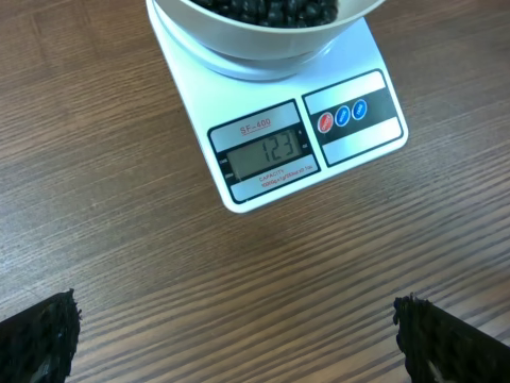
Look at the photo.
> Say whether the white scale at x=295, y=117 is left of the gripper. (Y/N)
N
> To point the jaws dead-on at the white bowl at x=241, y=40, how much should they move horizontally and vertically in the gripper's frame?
left by 0.002 meters, up by 0.064 meters
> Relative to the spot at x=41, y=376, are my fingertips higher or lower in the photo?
higher
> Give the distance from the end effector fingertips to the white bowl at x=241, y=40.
0.137 meters
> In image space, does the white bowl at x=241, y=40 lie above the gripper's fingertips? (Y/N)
Y
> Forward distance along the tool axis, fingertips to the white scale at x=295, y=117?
0.173 meters
